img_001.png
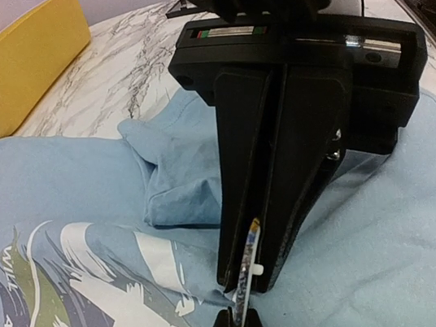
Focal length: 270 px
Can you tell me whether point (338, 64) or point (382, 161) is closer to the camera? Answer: Point (338, 64)
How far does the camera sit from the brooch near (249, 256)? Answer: 3.4 inches
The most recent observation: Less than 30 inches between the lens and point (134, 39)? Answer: Yes
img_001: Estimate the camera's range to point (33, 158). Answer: 10.4 inches
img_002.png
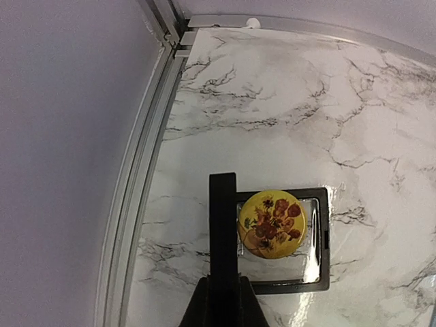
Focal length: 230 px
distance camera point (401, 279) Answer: 4.9 inches
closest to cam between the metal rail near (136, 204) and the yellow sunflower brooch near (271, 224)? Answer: The yellow sunflower brooch
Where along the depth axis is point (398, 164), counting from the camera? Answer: 5.7 inches
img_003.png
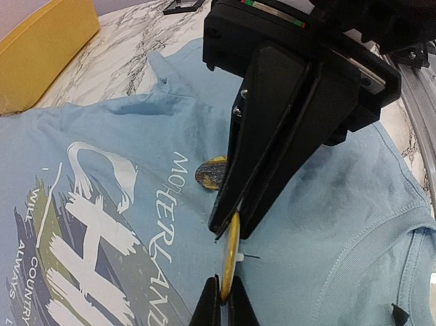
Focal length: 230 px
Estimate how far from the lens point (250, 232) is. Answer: 3.7 inches
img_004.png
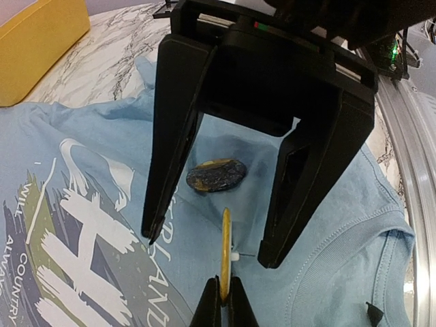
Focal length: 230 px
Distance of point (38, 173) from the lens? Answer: 7.9 inches
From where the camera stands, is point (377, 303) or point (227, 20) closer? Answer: Point (227, 20)
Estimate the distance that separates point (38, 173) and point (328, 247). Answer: 11.6 inches
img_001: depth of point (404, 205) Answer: 5.3 inches
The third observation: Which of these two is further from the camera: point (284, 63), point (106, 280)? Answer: Point (106, 280)
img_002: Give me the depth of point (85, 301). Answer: 7.1 inches
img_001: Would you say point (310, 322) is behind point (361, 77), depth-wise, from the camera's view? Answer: Yes
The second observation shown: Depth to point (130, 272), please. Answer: 6.6 inches
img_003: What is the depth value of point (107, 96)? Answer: 10.4 inches
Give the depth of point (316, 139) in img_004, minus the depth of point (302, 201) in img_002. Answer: -2.3 inches
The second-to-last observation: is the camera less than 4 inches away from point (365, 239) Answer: No
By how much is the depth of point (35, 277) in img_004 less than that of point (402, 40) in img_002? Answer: 1.1 inches
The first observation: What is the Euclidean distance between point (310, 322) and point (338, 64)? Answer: 4.5 inches
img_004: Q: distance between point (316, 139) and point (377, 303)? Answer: 5.4 inches
